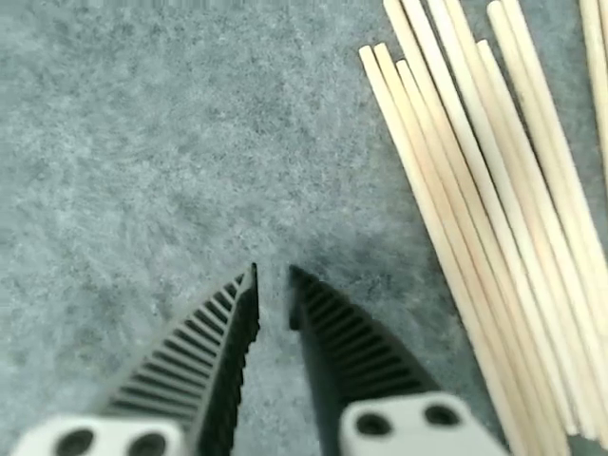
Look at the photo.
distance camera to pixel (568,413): 14.7 cm
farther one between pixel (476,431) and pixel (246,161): pixel (246,161)
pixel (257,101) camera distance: 15.3 cm
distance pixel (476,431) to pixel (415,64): 12.5 cm
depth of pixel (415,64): 15.6 cm
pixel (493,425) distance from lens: 15.7 cm
